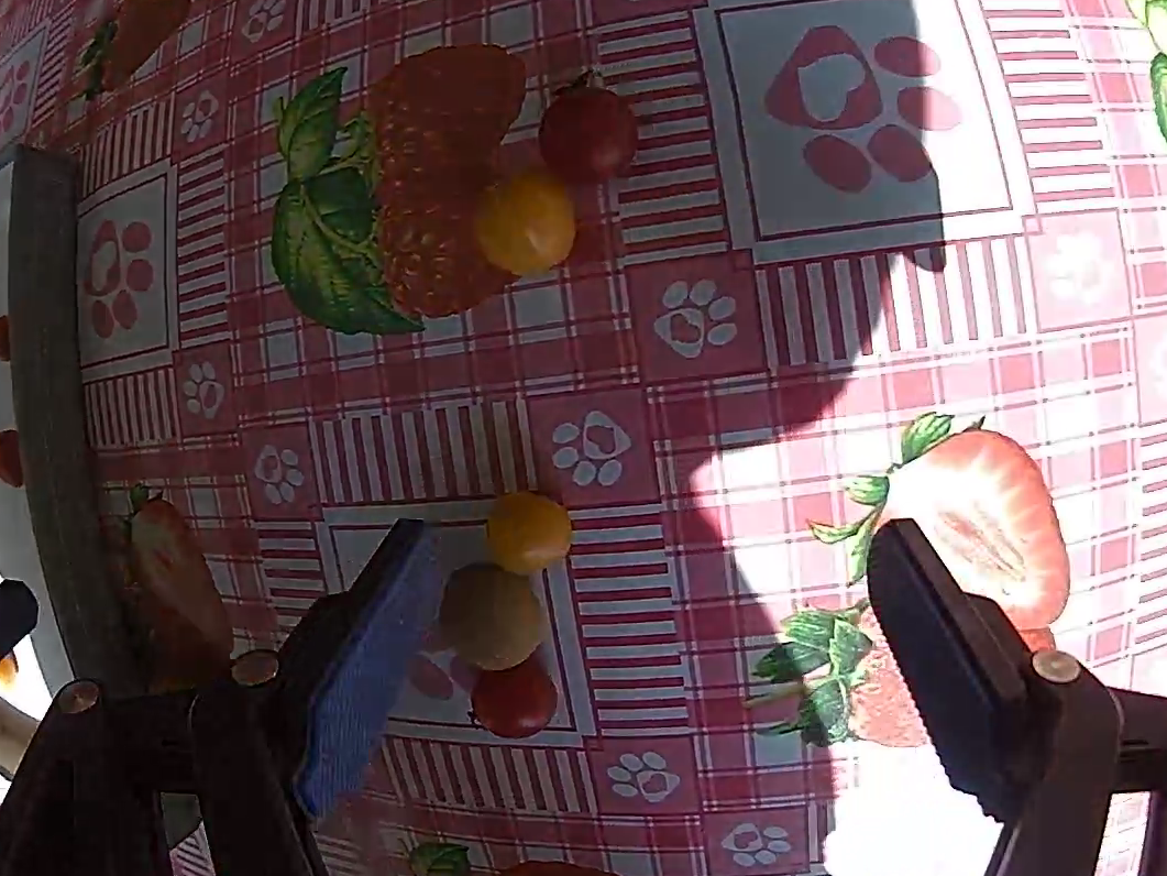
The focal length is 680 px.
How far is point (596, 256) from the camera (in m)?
0.161
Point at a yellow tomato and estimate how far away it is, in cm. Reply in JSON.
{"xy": [526, 524], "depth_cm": 15.0}
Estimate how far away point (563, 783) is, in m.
0.163
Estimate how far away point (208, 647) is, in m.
0.183
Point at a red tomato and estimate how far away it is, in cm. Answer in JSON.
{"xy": [514, 702], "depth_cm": 14.9}
